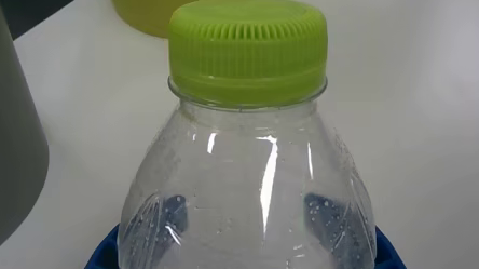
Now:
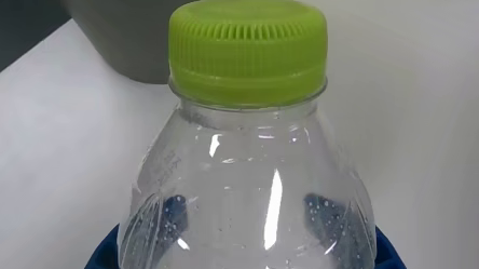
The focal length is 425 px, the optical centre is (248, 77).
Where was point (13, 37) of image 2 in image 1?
out of view
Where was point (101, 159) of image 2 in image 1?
out of view
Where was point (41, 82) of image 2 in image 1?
out of view
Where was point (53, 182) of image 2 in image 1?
out of view
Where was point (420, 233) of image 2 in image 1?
out of view
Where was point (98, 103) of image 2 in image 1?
out of view
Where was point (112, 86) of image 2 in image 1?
out of view
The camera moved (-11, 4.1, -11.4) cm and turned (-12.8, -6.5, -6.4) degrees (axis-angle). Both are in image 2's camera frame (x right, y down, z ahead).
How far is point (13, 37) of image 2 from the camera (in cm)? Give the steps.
Same point in image 1: out of view, so can't triangulate
Estimated depth ≈ 43.8 cm
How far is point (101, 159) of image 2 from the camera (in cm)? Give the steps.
Same point in image 1: out of view, so can't triangulate
Estimated depth ≈ 38.4 cm
